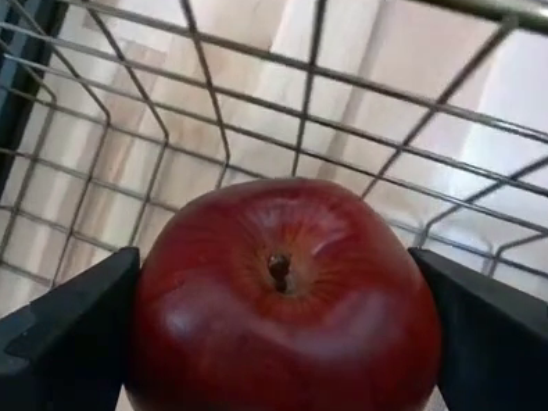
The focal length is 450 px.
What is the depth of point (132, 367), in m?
0.086
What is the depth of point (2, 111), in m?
0.196
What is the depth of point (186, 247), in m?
0.089
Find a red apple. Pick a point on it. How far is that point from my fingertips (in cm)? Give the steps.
Where the fingertips would meet: pixel (275, 268), depth ≈ 11.0 cm
Red apple: pixel (287, 325), depth ≈ 7.7 cm
Ahead = object depth - fingertip depth = 7.7 - 11.0 = -3.3 cm
Right of the fingertips ≈ -0.1 cm
Down from the fingertips ≈ 0.4 cm
Total distance = √(ahead² + right² + down²) = √((-3.3)² + (-0.1)² + 0.4²) = 3.3 cm
